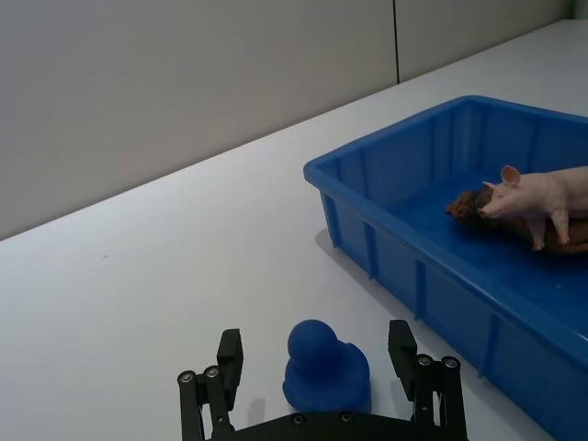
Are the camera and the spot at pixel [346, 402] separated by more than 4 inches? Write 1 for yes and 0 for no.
1
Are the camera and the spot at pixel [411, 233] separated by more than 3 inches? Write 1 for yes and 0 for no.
1
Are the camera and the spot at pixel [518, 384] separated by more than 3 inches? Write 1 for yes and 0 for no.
1
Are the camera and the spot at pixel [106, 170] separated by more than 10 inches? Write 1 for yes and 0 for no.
1
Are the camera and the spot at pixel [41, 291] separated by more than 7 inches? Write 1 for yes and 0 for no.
1
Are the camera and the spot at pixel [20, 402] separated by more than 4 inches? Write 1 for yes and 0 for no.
1
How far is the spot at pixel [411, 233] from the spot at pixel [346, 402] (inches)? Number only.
3.4
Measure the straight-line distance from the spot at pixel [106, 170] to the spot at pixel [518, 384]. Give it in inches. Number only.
18.4
